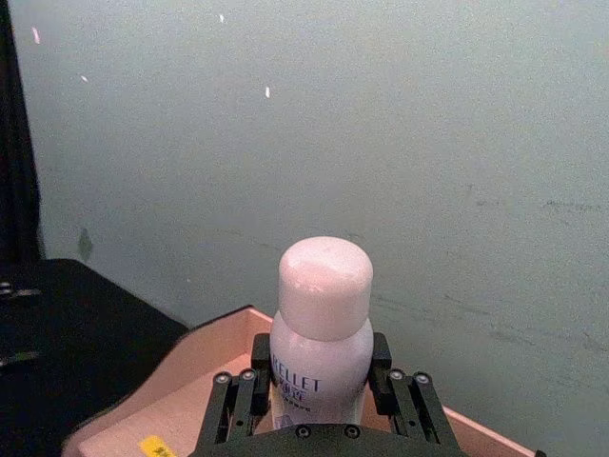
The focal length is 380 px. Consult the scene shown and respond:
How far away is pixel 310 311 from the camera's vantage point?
12.4 centimetres

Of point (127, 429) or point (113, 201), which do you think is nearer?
point (127, 429)

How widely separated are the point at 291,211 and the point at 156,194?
27.1 centimetres

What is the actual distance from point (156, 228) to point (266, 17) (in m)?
0.368

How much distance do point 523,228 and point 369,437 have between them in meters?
0.266

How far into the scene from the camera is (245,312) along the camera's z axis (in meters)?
0.393

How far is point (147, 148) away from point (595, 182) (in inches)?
22.23

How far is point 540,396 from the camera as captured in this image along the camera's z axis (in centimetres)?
31.9

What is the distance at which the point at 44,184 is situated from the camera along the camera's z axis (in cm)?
84.6

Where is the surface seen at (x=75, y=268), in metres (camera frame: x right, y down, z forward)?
(-0.472, 0.082, 0.774)

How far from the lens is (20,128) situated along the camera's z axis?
81.4cm

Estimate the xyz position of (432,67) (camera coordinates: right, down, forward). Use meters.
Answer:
(0.112, -0.139, 0.319)

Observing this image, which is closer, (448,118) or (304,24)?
(448,118)

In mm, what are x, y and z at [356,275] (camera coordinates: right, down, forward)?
(18, 15, 122)

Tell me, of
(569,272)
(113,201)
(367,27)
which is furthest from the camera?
(113,201)

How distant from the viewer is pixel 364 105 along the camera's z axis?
0.362 meters

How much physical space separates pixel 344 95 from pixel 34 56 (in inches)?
28.82

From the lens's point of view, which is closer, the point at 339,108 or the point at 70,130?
the point at 339,108

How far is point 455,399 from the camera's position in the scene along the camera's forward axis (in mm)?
365

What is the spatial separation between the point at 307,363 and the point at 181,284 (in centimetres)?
51.1

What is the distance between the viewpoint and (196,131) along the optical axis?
51.3cm

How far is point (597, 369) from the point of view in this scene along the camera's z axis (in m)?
0.291

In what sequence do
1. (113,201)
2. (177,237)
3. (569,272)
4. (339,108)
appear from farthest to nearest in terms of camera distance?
1. (113,201)
2. (177,237)
3. (339,108)
4. (569,272)
